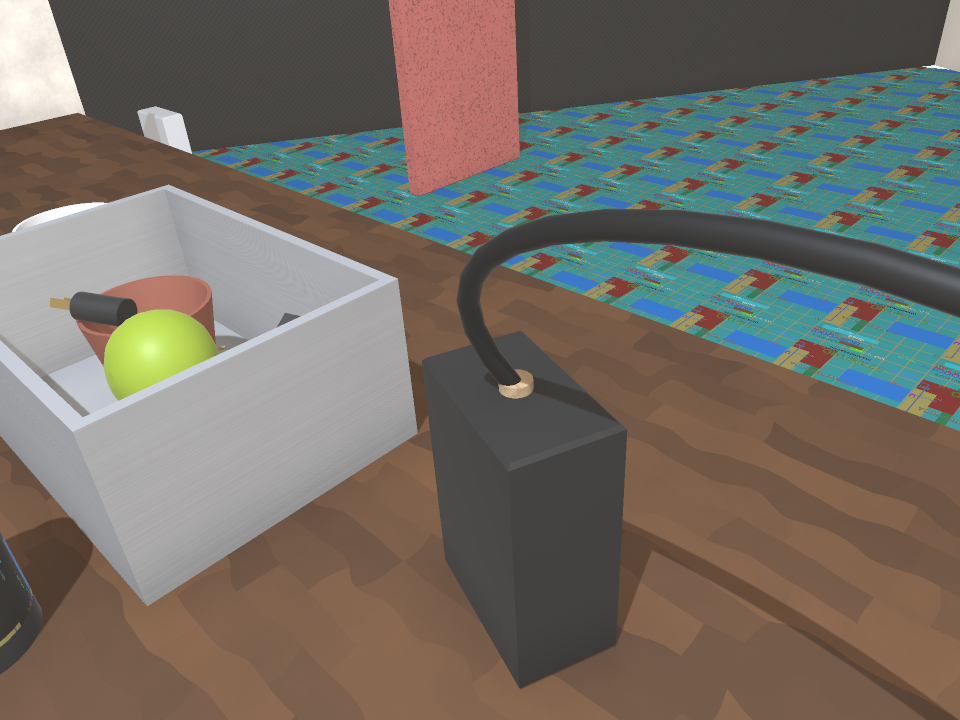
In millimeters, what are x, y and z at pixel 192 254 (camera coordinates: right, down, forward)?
(-249, -91, 665)

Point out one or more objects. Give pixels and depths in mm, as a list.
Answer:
- charger (97,308): 513 mm

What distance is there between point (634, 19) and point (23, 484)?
355.9cm

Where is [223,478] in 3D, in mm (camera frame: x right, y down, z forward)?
(-143, 66, 429)

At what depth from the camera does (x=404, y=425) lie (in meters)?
0.53

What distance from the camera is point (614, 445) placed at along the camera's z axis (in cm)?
31.1

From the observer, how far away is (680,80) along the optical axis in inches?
145.74

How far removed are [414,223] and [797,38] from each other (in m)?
2.38

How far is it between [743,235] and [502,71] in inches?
111.92

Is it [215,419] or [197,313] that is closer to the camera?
[215,419]

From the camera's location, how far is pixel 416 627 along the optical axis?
398 millimetres

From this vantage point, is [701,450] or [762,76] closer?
[701,450]

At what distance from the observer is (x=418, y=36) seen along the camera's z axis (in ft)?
8.22

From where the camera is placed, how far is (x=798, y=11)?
143.64 inches

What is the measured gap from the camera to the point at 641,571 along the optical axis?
1.382 ft

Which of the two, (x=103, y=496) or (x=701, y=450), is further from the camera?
(x=701, y=450)

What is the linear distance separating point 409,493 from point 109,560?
0.18m

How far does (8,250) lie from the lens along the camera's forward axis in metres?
0.58
